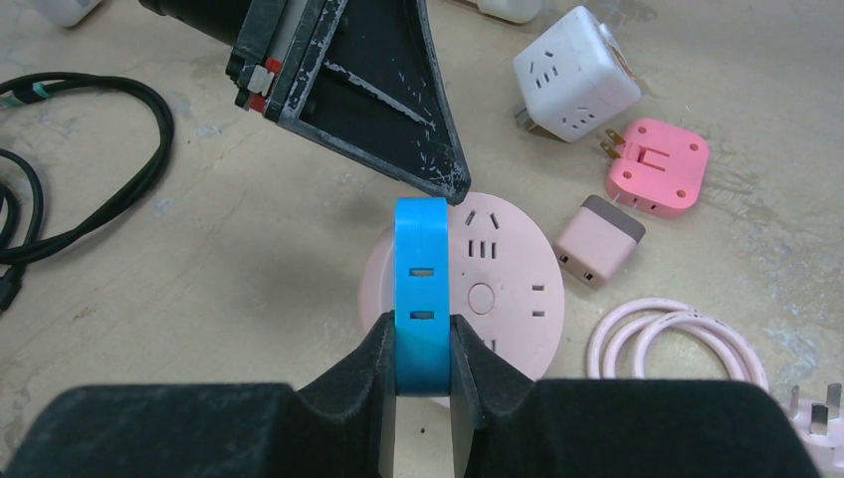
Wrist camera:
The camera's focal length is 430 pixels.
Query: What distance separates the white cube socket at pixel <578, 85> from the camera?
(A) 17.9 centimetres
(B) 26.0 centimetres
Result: (B)
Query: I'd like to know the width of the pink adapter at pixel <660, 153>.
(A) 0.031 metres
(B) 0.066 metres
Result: (B)
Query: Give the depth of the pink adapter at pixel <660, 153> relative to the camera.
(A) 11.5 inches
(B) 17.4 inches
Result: (A)
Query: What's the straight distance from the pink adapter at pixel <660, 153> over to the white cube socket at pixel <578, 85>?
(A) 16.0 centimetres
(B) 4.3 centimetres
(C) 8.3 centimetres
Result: (C)
